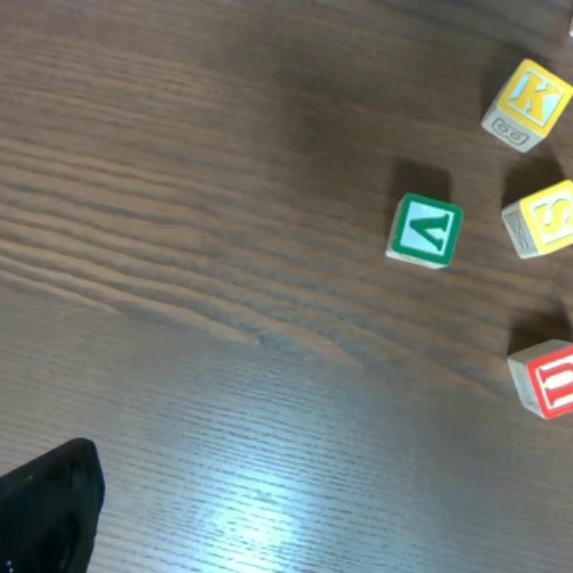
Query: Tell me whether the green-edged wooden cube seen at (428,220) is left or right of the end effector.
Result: right
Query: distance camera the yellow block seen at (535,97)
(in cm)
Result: 26.0
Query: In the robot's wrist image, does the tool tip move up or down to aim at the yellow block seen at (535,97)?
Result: up
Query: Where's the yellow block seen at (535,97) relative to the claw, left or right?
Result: right
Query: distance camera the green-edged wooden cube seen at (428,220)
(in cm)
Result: 25.7
